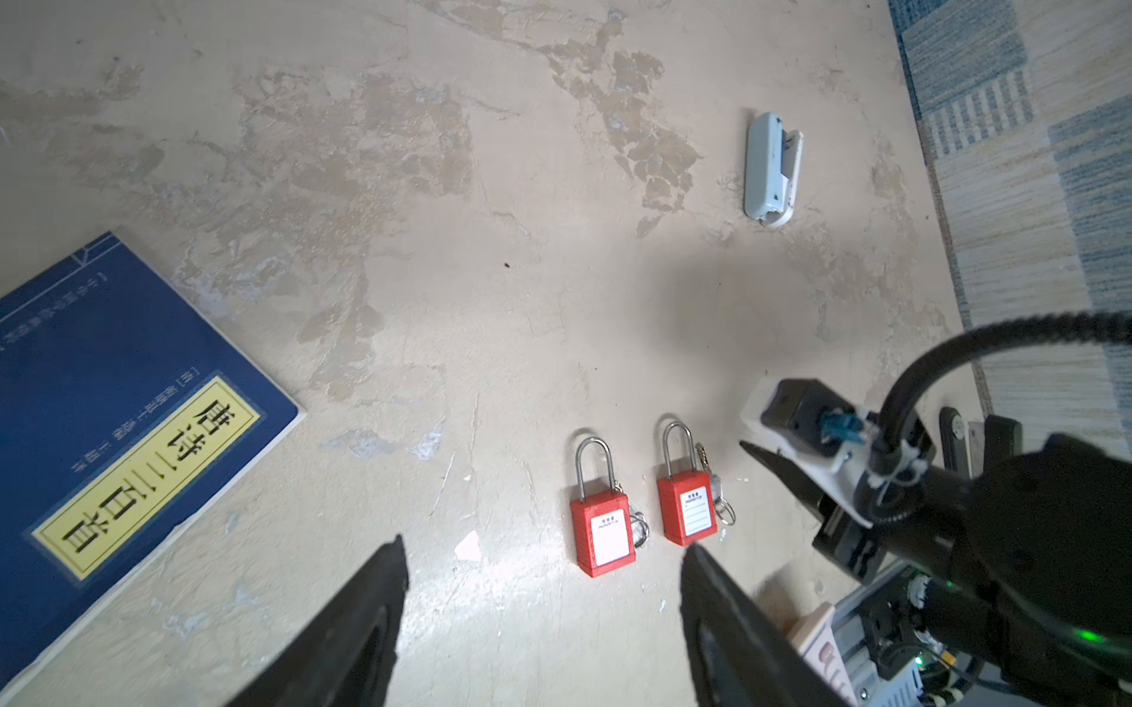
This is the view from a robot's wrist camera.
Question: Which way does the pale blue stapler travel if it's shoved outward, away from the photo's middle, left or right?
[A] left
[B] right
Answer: B

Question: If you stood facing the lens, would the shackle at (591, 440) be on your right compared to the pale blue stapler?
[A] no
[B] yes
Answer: B

